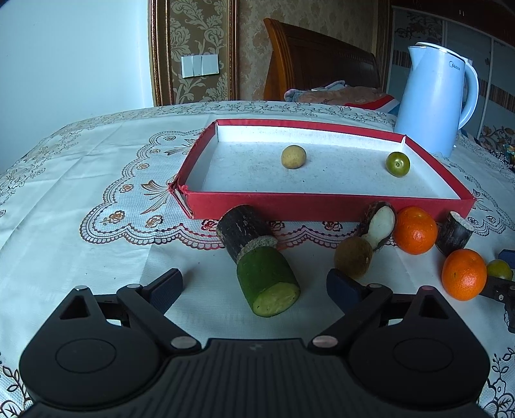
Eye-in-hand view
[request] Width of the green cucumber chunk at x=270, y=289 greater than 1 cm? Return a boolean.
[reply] True
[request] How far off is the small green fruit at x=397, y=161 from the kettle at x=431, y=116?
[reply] 23.1 cm.
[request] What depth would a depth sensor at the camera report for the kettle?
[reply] 35.5 cm.
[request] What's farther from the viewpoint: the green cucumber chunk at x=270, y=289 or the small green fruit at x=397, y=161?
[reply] The small green fruit.
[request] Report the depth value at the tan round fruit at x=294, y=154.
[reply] 27.0 cm.
